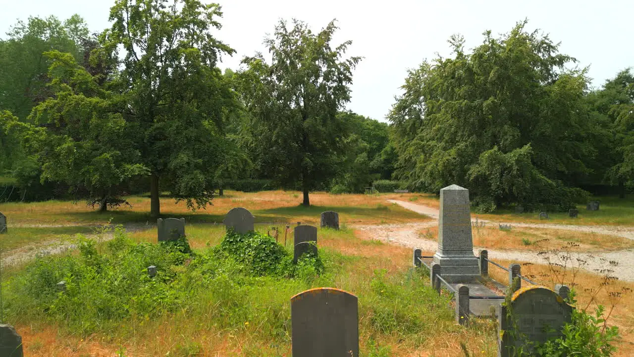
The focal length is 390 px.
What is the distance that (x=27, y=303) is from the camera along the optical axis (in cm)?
545

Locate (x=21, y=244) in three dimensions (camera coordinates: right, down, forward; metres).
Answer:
(-9.69, 2.17, 12.62)

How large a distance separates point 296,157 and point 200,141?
9699 millimetres

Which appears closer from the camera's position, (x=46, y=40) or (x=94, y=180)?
(x=94, y=180)

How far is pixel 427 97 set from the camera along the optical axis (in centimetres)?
4200

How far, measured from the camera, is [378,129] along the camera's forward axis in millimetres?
78188

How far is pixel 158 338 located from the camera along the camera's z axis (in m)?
4.50

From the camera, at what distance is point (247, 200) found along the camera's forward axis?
3778 centimetres

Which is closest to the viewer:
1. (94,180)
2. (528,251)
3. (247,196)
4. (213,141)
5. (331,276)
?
(331,276)

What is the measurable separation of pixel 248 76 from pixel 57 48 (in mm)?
24029

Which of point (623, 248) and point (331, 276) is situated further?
point (623, 248)

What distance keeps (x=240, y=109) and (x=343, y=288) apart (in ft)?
59.8

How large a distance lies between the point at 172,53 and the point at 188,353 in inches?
748

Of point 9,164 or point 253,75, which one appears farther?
point 9,164

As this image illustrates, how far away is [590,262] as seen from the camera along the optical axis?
11305 millimetres

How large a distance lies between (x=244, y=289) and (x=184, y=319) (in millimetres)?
1036

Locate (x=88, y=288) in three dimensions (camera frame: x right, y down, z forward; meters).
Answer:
(-3.27, 1.57, 5.51)

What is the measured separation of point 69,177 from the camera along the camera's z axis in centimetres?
1795

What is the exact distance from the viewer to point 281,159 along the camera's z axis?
2878 cm

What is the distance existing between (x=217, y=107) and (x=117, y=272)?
15614 mm

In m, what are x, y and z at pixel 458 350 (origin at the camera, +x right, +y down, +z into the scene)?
(1.63, 1.98, 4.43)

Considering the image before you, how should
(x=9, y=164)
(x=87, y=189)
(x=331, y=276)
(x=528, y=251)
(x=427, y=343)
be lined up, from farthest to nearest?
(x=9, y=164) → (x=87, y=189) → (x=528, y=251) → (x=331, y=276) → (x=427, y=343)

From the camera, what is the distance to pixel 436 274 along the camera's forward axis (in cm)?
731
